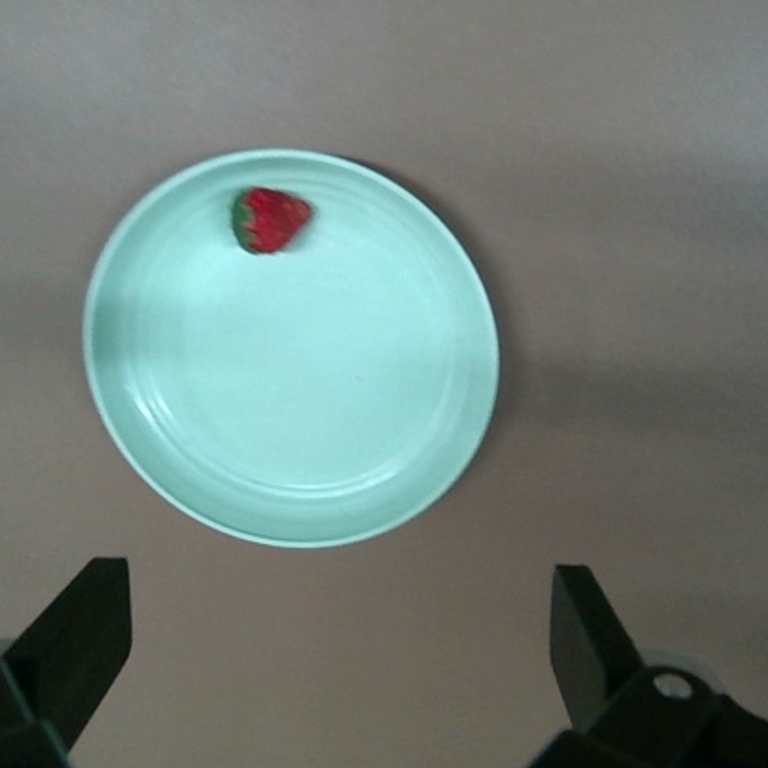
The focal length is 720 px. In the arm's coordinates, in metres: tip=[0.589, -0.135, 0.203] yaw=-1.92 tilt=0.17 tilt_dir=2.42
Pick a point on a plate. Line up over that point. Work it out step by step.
Plate: at (295, 382)
Where the gripper would land: (391, 359)
Gap right in the picture ≈ -0.050 m
Gap up in the picture ≈ -0.013 m
Picture right, in the arm's axes = (cos(yaw), sin(yaw)) = (cos(-1.92), sin(-1.92)) = (-0.342, -0.940)
Picture up, in the arm's axes = (-sin(yaw), cos(yaw)) = (0.940, -0.342)
Move = gap right * picture right + gap up * picture up = -0.050 * (-0.342, -0.940) + (-0.013) * (0.940, -0.342) = (0.005, 0.051) m
Goal = tip + move = (0.589, -0.135) + (0.005, 0.051) = (0.594, -0.084) m
Distance to move = sqrt(0.005^2 + 0.051^2) = 0.051 m
Lined up already (within 0.02 m)? 0.051 >= 0.02, so no
